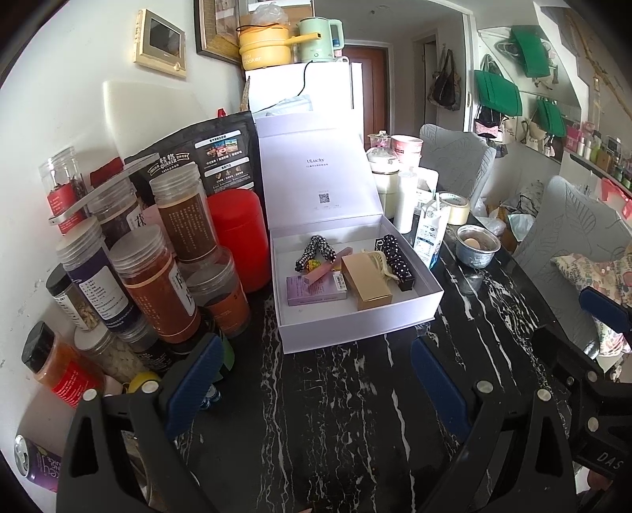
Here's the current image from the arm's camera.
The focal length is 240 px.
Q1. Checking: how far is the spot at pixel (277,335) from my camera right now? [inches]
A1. The spot at pixel (277,335) sits about 12.9 inches away.

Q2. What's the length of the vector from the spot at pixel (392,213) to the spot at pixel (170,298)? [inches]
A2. Just about 18.9 inches.

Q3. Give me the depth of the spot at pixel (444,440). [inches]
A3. Around 7.5 inches.

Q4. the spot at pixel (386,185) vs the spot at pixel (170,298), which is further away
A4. Probably the spot at pixel (386,185).

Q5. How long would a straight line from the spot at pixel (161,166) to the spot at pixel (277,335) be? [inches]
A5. Roughly 12.9 inches in a straight line.

